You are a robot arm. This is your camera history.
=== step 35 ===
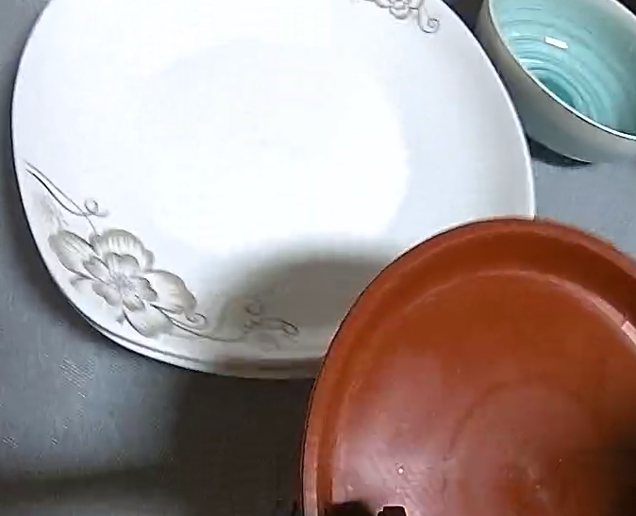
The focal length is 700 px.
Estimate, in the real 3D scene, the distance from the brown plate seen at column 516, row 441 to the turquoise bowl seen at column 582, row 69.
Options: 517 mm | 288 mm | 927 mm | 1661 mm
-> 288 mm
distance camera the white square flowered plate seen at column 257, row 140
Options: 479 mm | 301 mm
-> 301 mm
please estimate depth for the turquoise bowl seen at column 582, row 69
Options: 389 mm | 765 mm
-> 389 mm
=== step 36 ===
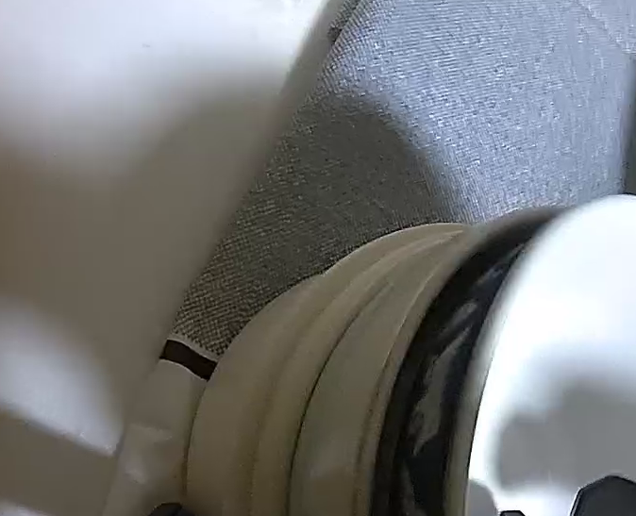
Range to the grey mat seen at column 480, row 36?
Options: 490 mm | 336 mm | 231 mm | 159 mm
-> 231 mm
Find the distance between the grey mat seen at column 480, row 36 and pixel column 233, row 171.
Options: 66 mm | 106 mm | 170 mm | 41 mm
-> 106 mm
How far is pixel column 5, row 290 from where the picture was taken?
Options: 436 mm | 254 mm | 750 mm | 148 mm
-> 148 mm
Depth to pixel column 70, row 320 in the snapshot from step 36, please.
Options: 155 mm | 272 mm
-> 155 mm
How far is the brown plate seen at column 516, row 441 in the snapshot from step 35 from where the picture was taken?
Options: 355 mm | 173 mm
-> 173 mm
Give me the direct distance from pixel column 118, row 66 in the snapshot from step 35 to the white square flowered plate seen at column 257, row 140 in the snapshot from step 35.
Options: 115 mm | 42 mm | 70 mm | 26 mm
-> 70 mm
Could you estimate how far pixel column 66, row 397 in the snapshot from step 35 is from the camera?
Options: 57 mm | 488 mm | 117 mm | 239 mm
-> 239 mm
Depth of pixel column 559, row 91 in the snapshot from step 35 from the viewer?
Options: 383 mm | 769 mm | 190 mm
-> 383 mm
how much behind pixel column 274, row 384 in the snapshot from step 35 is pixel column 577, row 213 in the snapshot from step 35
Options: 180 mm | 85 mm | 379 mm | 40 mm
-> 85 mm
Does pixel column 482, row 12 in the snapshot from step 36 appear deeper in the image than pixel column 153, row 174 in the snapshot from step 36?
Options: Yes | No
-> Yes
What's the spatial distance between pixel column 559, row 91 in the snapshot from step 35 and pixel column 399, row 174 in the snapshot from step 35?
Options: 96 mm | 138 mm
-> 138 mm
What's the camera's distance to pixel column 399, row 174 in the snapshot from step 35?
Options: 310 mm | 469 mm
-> 310 mm
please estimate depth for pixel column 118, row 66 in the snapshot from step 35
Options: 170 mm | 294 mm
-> 294 mm
